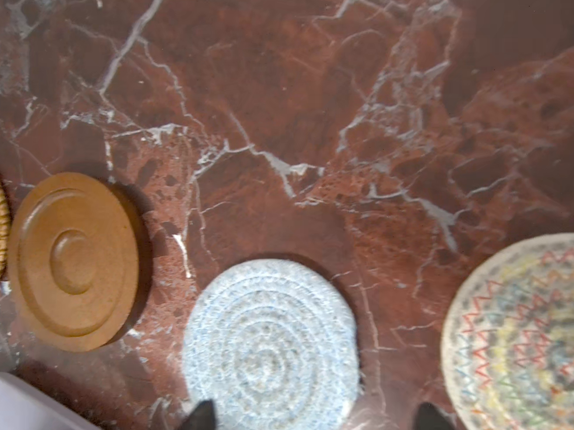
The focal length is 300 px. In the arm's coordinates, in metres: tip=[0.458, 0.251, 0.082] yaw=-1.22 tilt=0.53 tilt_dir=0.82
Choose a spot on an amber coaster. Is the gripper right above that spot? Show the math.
Amber coaster: pixel (73, 247)
Going straight down, the gripper lands at: (338, 349)
Gap right in the picture ≈ -0.177 m
Gap up in the picture ≈ 0.052 m
Picture right, in the arm's axes = (cos(yaw), sin(yaw)) = (cos(-1.22), sin(-1.22)) = (0.344, -0.939)
Picture up, in the arm's axes = (-sin(yaw), cos(yaw)) = (0.939, 0.344)
Move = gap right × picture right + gap up × picture up = -0.177 × (0.344, -0.939) + 0.052 × (0.939, 0.344) = (-0.012, 0.184) m
Target = tip + move = (0.458, 0.251) + (-0.012, 0.184) = (0.446, 0.435) m
Distance to move = √((-0.012)² + 0.184²) = 0.184 m
Lined up (within 0.02 m)? 0.184 ≥ 0.02, so no
